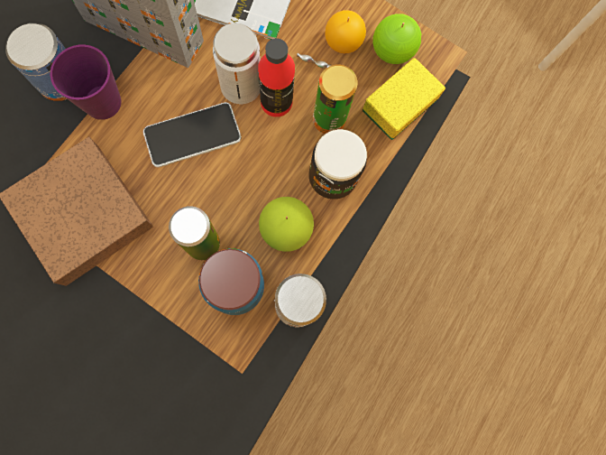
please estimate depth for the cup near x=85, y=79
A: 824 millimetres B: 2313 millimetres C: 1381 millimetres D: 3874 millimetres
A
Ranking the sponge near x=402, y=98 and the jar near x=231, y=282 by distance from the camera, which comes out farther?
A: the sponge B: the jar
A
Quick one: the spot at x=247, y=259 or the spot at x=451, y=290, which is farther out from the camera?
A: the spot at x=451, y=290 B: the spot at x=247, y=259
A
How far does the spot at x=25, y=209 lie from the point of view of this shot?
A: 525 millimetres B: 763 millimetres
B
